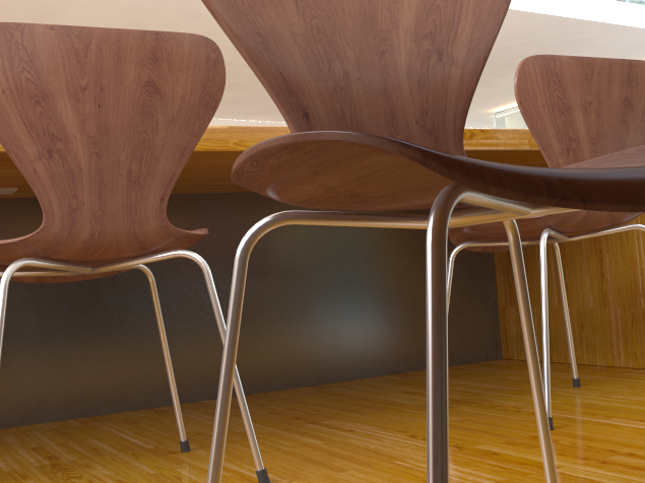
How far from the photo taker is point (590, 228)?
5.99 feet

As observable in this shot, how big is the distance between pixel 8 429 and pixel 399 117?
5.36 feet

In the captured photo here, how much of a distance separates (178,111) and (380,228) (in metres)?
1.40

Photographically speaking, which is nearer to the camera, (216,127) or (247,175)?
(247,175)

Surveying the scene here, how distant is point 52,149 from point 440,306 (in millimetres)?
911

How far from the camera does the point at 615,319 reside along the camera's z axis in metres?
2.44

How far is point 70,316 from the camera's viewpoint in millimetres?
2261

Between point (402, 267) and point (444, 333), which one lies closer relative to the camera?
point (444, 333)

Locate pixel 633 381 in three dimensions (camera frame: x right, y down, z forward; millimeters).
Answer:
(745, 335, 2169)

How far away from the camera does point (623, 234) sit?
2.40 metres

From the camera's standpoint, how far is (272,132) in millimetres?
1750

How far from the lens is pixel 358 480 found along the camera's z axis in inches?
53.1

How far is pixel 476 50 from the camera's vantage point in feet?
3.00

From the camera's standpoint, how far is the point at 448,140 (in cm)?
87

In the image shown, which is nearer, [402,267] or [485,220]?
[485,220]

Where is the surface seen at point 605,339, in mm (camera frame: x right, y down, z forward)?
(777, 268, 2478)

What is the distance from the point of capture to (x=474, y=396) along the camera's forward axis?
2.12m

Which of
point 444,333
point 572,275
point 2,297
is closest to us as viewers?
point 444,333

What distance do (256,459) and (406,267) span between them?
1431mm

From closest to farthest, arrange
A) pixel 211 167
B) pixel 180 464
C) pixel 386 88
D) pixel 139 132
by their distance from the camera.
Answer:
pixel 386 88 < pixel 139 132 < pixel 180 464 < pixel 211 167

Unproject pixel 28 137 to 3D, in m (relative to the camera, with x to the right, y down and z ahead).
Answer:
(-0.41, -0.15, 1.26)

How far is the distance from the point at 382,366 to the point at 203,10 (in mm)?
5625

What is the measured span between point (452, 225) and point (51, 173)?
742mm
